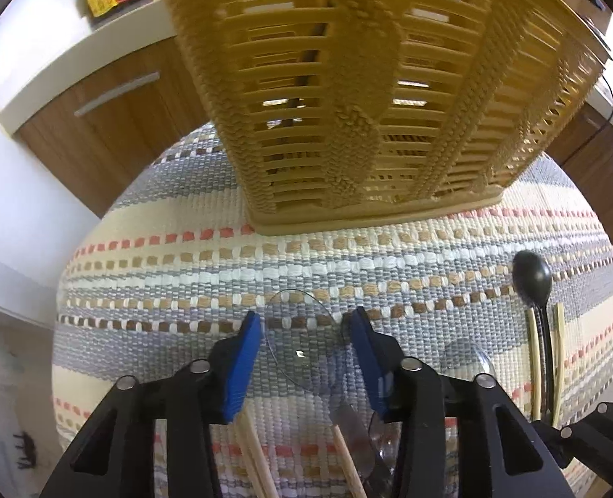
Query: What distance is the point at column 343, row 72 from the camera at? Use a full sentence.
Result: From the look of it, the point at column 343, row 72 is 5.7 cm from the camera.
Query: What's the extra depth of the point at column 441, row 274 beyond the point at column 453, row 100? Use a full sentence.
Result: The extra depth of the point at column 441, row 274 over the point at column 453, row 100 is 6.2 cm.
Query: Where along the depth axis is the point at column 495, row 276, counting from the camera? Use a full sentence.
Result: The distance between the camera and the point at column 495, row 276 comes out to 12.5 cm.
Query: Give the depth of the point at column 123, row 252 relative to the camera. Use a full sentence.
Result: Looking through the camera, the point at column 123, row 252 is about 13.7 cm away.
